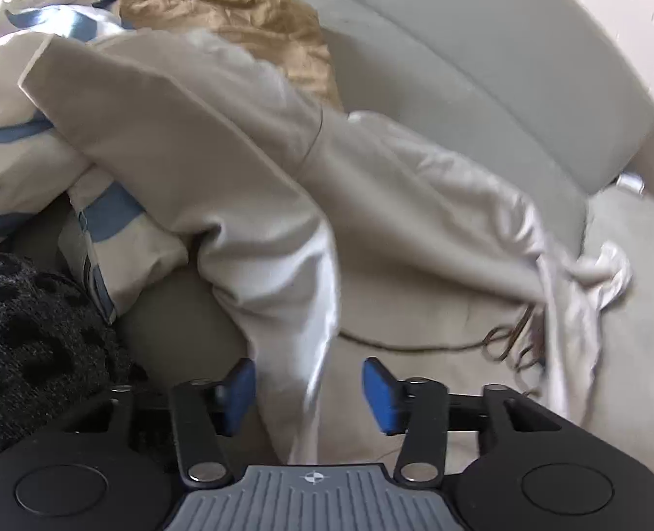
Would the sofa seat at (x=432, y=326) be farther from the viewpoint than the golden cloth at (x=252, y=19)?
No
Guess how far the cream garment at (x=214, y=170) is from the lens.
15.9 cm
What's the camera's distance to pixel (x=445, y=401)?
8.6 cm
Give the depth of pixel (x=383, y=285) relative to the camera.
23.7 cm
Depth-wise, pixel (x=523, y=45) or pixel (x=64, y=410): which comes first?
Pixel (x=64, y=410)
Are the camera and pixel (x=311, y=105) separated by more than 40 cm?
No
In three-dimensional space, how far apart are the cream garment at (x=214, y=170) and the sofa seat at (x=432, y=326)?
17.2 cm
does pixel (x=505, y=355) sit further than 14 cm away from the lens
Yes
